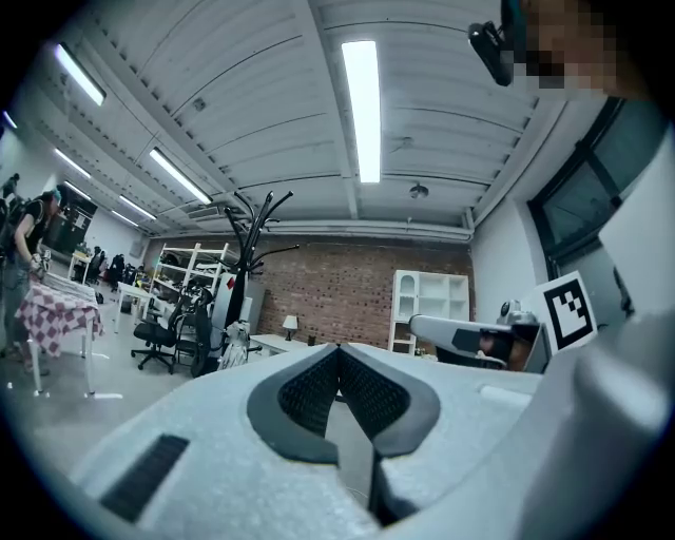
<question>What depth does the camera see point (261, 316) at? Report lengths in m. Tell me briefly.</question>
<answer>The distance between the lens and point (261, 316) is 2.520 m.</answer>
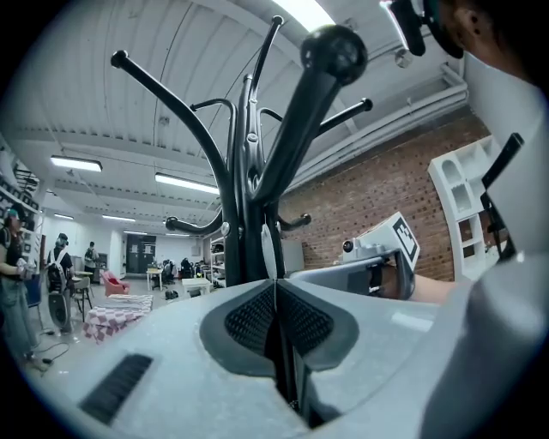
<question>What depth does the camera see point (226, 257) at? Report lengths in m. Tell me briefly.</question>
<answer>The distance between the lens and point (226, 257) is 0.099 m.</answer>
